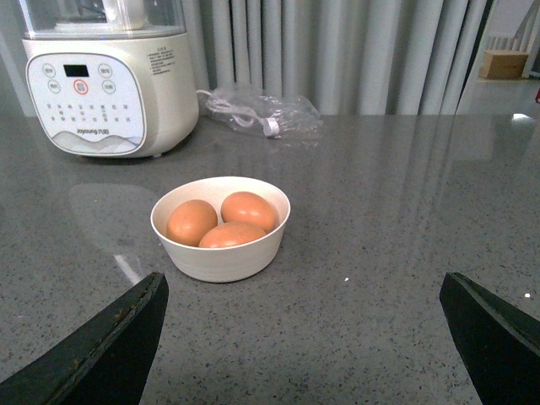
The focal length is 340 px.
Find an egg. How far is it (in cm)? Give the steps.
Location: (242, 206)
Endpoints: (222, 203), (276, 216)
Apparent size = √((276 - 222)² + (216 - 203)²) = 56 px
Actual size ≈ 5.1 cm
Depth = focal length × actual size / apparent size = 340 × 5.1 / 56 = 31.0 cm
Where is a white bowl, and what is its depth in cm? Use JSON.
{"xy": [224, 265], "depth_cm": 24.8}
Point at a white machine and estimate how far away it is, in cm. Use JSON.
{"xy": [111, 83], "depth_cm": 40.4}
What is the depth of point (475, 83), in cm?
68.1
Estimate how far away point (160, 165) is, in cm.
47.7
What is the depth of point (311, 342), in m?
0.223
